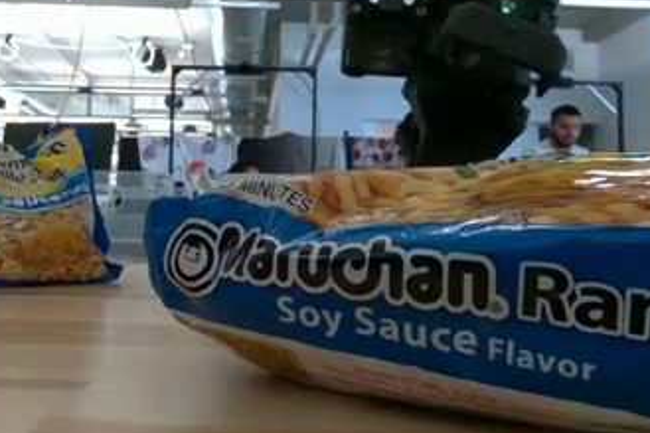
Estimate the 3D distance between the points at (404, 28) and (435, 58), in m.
0.06
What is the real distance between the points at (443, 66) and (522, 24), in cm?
7.1
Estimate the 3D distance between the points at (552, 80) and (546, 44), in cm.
1.7
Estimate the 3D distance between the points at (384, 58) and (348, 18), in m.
0.03
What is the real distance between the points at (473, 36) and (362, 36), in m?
0.09
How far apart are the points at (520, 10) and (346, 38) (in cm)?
9.7
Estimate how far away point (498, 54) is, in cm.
28.8
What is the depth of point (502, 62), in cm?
28.7
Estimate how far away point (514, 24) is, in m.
0.29
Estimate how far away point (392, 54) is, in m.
0.38
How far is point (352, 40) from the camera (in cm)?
37.1
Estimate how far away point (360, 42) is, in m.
0.37
